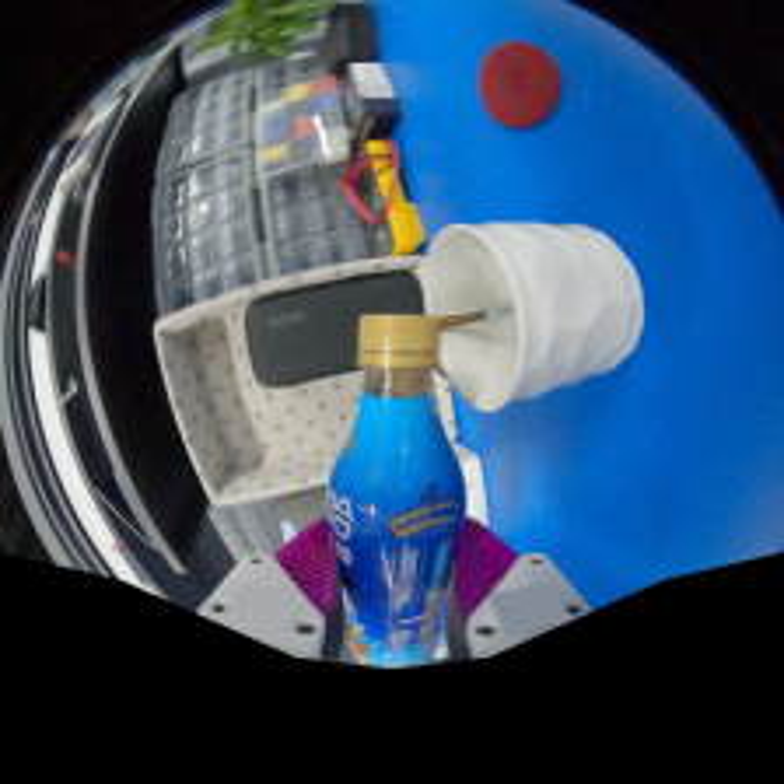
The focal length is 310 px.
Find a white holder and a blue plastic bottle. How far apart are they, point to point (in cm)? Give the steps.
White holder: at (232, 379), depth: about 38.6 cm
Blue plastic bottle: at (397, 509), depth: about 8.8 cm
Gap in the image plane: about 23.2 cm
Depth gap = 38.6 - 8.8 = 29.8 cm
Total distance = sqrt(gap in the image plane^2 + depth gap^2) = sqrt(23.2^2 + 29.8^2) = 37.8 cm
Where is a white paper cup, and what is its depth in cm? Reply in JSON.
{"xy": [544, 309], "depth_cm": 9.4}
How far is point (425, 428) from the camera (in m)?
0.097
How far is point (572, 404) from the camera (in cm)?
19.3
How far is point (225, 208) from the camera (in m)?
0.348
